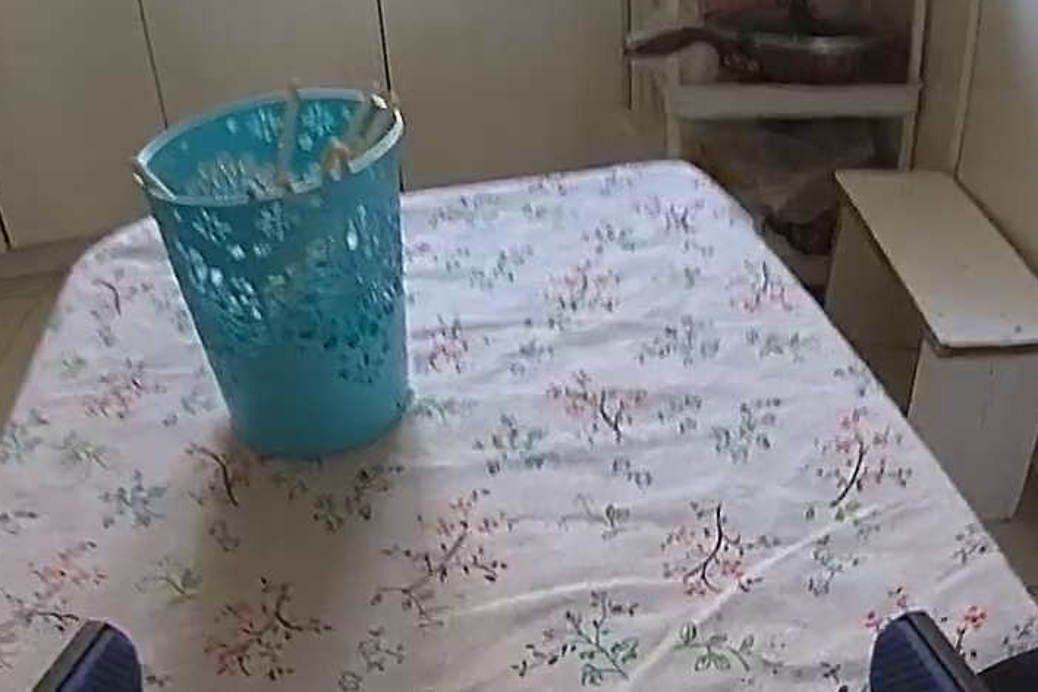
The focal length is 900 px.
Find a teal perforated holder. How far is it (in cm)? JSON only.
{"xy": [289, 279], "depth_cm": 39.6}
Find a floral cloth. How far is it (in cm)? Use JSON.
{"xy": [508, 541], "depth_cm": 41.5}
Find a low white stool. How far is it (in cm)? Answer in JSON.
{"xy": [959, 305], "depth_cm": 84.5}
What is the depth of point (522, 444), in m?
0.47
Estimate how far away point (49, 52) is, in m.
1.26
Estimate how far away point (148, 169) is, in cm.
41.6
